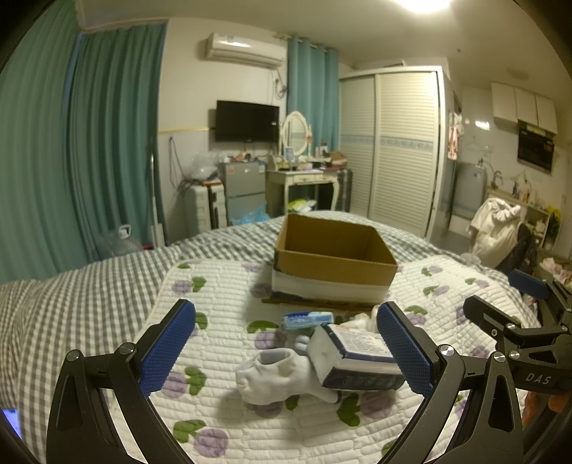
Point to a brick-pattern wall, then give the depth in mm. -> No brick-pattern wall visible.
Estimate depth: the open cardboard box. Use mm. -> 349
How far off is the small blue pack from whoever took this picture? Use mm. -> 308
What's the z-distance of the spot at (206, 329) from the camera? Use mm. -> 321
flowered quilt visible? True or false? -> True.
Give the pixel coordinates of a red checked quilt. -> Red checked quilt not visible.
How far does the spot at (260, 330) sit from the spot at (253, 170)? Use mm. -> 1773
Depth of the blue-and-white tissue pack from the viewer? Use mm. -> 188
